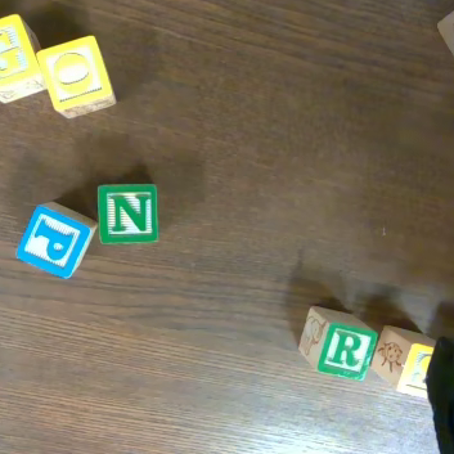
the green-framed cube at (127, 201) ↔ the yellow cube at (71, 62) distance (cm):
7.4
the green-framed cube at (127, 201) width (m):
0.030
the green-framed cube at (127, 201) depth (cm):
21.6
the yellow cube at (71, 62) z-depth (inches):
8.1
